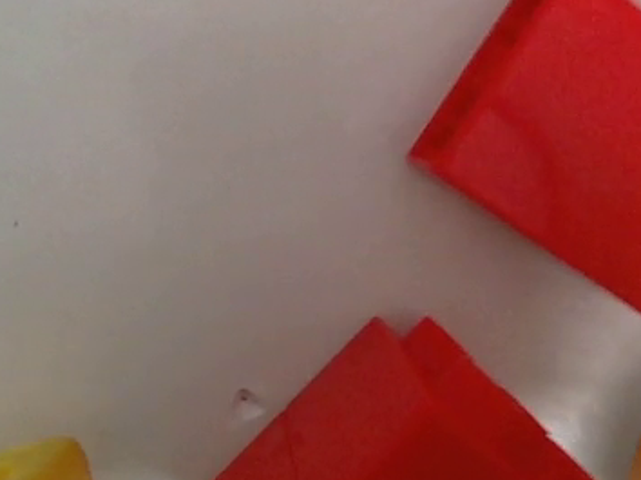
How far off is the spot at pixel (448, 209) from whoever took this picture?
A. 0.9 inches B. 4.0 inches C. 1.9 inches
B

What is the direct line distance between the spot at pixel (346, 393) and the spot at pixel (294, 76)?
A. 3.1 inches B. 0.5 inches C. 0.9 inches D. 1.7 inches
D

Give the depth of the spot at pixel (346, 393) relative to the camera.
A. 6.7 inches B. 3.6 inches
B

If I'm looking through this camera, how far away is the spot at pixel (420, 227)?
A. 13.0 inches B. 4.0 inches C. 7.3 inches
B

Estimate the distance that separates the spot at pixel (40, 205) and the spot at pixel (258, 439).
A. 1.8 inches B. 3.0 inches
A

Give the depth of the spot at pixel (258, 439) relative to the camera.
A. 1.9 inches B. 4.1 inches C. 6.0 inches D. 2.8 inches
B

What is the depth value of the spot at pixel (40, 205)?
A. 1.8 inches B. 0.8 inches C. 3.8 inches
C

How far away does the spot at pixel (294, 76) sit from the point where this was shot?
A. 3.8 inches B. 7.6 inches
A

